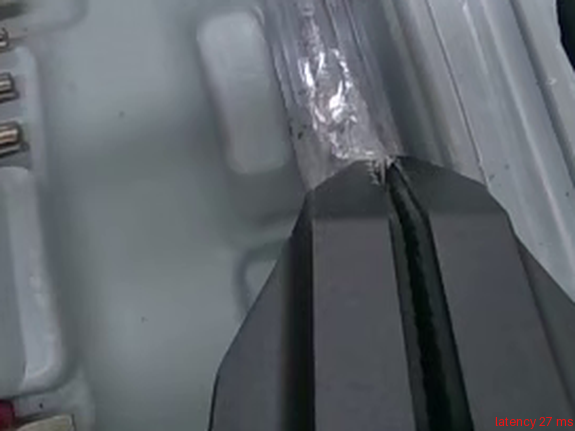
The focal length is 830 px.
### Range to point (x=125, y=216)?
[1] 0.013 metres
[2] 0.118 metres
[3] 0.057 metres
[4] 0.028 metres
[2]

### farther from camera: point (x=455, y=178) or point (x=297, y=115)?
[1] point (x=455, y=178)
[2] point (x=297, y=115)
[2]

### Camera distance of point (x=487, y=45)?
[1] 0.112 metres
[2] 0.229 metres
[1]

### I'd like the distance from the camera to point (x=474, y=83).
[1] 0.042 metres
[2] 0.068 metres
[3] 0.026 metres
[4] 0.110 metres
[4]

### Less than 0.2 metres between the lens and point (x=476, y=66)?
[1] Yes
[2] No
[1]

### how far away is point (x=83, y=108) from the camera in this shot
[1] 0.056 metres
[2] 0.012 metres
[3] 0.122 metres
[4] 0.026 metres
[3]

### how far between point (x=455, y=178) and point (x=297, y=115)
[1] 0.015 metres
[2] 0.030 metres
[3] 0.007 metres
[2]

